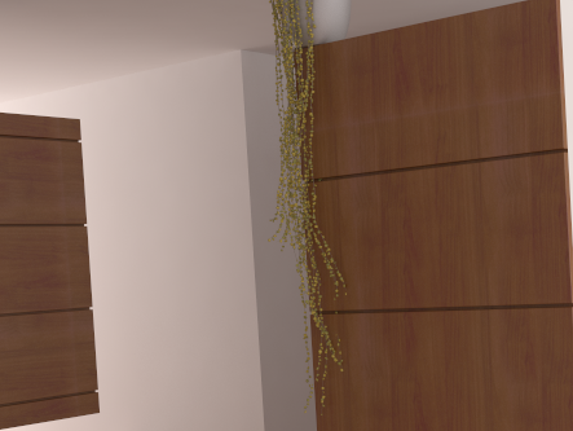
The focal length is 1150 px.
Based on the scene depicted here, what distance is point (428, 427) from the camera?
3206 mm

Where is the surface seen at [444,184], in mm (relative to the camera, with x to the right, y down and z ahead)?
(438, -87, 3176)

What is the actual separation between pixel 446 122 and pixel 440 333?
1.92 ft

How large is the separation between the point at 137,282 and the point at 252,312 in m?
0.91

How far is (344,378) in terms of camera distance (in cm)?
341

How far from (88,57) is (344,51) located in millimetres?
2989

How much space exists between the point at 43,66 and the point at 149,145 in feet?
2.28

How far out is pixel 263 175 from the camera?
6.14m

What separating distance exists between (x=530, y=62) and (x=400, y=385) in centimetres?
98

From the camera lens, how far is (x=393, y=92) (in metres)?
3.29

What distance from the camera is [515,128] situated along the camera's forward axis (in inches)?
119

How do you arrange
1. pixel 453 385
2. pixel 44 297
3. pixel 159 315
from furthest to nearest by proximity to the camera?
1. pixel 159 315
2. pixel 44 297
3. pixel 453 385

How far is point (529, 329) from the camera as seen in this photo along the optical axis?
9.81ft

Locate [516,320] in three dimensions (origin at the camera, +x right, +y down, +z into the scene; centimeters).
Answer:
(61, 28, 302)

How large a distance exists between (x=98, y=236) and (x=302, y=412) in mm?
1638

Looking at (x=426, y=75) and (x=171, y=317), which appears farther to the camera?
(x=171, y=317)

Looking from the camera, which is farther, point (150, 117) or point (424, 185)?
point (150, 117)

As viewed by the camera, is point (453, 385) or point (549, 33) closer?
point (549, 33)

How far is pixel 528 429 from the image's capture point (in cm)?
299

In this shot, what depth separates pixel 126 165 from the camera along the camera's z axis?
670 centimetres

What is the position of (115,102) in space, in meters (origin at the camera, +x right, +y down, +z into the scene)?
(-0.97, -0.63, 6.75)

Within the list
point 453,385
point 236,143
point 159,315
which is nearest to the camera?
point 453,385

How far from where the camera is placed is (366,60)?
11.0 feet
